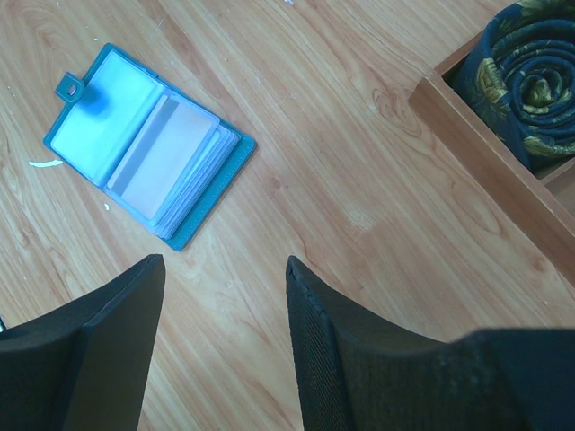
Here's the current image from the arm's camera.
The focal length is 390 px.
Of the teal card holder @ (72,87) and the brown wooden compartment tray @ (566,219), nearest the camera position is the brown wooden compartment tray.
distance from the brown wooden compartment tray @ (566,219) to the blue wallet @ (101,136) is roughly 32 cm
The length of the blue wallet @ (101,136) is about 16 cm.
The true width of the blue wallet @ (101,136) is 10 cm.
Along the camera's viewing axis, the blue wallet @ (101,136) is 31 cm out.
